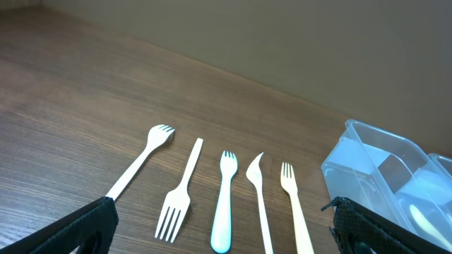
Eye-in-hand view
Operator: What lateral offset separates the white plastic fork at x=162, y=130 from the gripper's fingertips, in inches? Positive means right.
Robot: -3.7
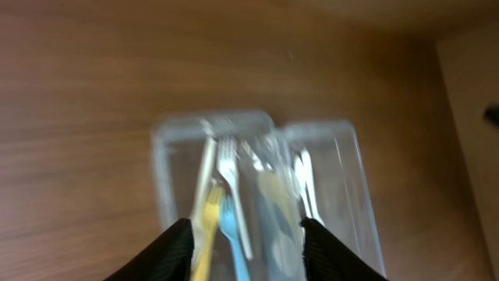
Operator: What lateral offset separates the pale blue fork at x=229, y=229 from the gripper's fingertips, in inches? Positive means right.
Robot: -1.1
